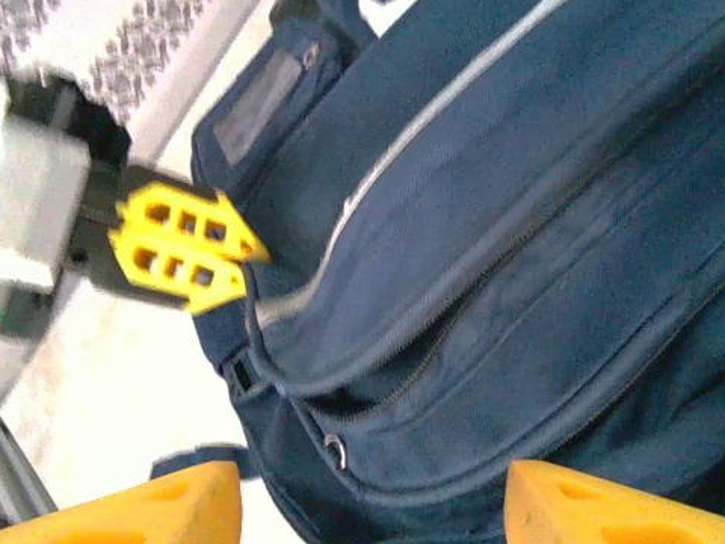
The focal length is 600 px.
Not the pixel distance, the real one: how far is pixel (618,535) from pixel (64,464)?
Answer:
525 millimeters
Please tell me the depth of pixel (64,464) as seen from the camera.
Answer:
496 millimeters
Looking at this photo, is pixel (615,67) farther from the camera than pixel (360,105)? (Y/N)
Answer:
N
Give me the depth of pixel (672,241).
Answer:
145 millimeters
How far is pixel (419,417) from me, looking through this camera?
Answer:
174 millimeters
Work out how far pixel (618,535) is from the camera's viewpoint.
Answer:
70 millimeters
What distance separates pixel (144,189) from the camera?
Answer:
229 millimeters
